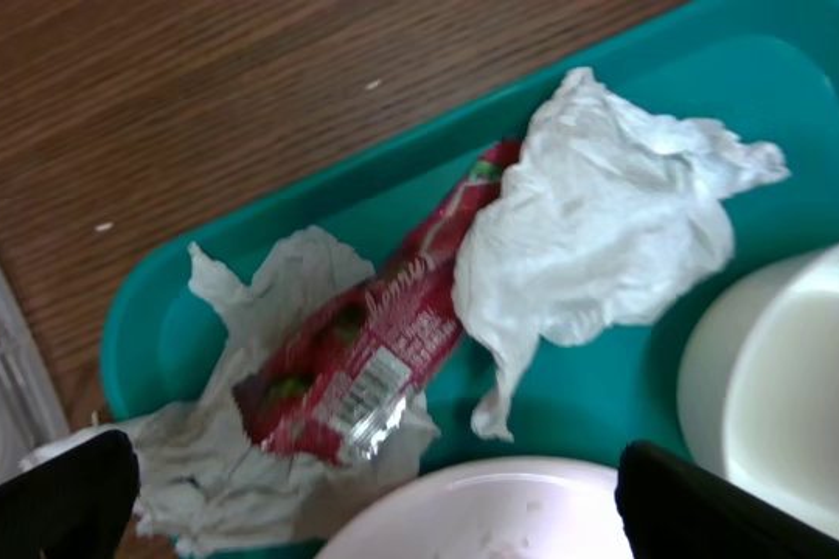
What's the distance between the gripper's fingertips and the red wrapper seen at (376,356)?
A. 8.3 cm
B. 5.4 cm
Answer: B.
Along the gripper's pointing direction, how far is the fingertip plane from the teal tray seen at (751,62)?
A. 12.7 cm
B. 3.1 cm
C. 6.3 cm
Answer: A.
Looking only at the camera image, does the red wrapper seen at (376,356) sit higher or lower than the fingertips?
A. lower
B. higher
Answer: B.
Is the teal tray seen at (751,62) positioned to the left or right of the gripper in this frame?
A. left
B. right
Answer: B.
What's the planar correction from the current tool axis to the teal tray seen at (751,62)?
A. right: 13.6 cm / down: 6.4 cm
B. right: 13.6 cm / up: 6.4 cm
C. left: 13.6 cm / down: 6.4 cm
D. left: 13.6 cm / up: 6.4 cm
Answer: B.
